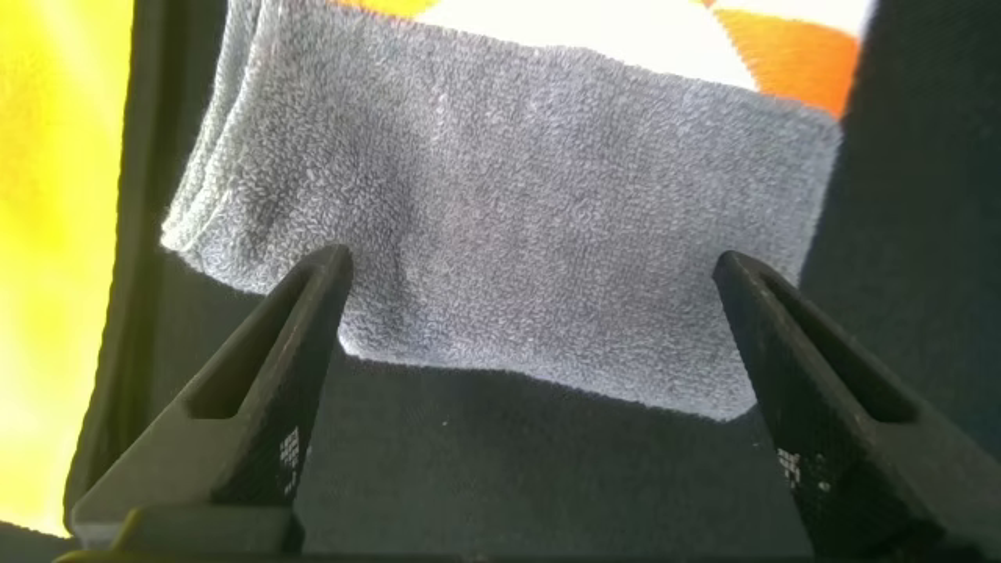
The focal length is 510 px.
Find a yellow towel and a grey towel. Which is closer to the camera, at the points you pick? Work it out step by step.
Yellow towel: at (64, 36), depth ≈ 17.1 cm
Grey towel: at (537, 182), depth ≈ 13.6 cm
Compare the depths: 13.6 < 17.1
Closer to the camera: grey towel
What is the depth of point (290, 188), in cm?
13.1
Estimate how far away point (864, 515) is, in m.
0.075
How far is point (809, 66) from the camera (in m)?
0.124
